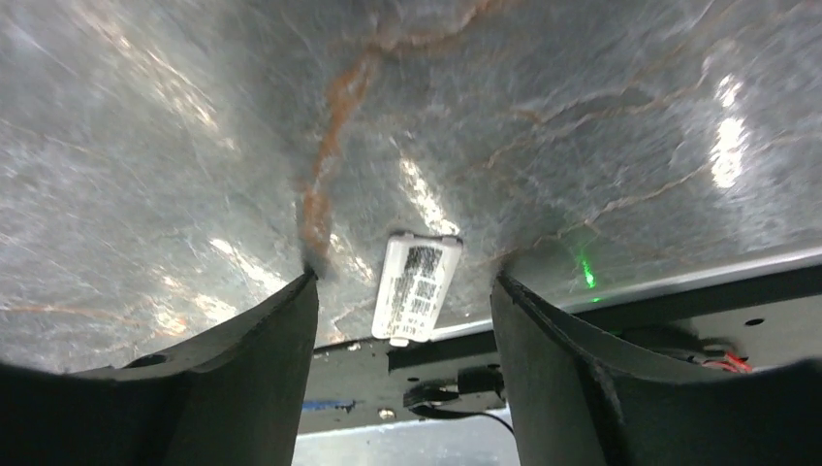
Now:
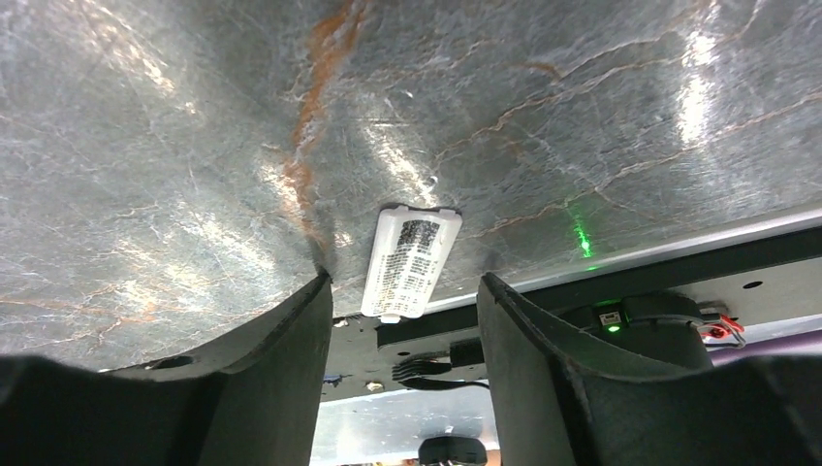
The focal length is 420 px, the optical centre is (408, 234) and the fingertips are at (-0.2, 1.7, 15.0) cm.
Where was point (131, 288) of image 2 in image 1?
[167, 302]
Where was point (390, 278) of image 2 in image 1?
[398, 301]
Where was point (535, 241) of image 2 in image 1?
[534, 270]
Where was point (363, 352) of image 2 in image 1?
[375, 378]
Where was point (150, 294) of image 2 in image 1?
[183, 308]
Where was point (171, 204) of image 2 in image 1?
[208, 226]
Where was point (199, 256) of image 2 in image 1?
[228, 274]
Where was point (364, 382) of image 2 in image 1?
[377, 409]
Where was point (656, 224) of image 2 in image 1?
[649, 258]
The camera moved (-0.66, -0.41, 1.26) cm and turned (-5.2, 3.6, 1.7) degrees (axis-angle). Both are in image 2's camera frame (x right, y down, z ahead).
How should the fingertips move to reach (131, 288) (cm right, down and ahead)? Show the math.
Match in image 1: (167, 302)
Lens distortion: small
Without the rotation = (167, 302) rotated by (5.2, -3.6, -1.7) degrees = (135, 273)
Parallax in y = 273 - 288 = -15 px
Pixels from centre = 273 - 234 = 39 px
Depth = (focal length · move down - pixels from centre · move ahead) / parallax = (420 · (-0.41) - 39 · 1.26) / (-15) = (-172.2 - 49.14) / (-15) = -221.34 / (-15) = 14.8 cm
Right of the camera = (x - centre x) · depth / focal length = (131 - 408) · 14.8 / 420 = -9.8 cm
Down from the camera = (y - centre y) · depth / focal length = (288 - 234) · 14.8 / 420 = 1.9 cm
From the fingertips = (right, down, depth) - fingertips = (-9.8, 1.9, 14.8) - (-0.2, 1.7, 15.0) = (-9.6, 0.2, -0.2) cm
Between the fingers? no
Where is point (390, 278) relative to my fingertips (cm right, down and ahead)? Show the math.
Match in image 1: (398, 301)
Lens distortion: small
Without the rotation = (398, 301) rotated by (5.2, -3.6, -1.7) degrees = (373, 263)
Parallax in x = 373 - 390 = -17 px
Pixels from centre = 373 - 408 = -35 px
Depth = (focal length · move right - pixels from centre · move ahead) / parallax = (420 · (-0.66) - (-35) · 1.26) / (-17) = (-277.2 - (-44.1)) / (-17) = -233.1 / (-17) = 13.7 cm
Right of the camera = (x - centre x) · depth / focal length = (390 - 408) · 13.7 / 420 = -0.6 cm
Down from the camera = (y - centre y) · depth / focal length = (278 - 234) · 13.7 / 420 = 1.4 cm
From the fingertips = (right, down, depth) - fingertips = (-0.6, 1.4, 13.7) - (-0.2, 1.7, 15.0) = (-0.4, -0.3, -1.3) cm
Between the fingers? maybe
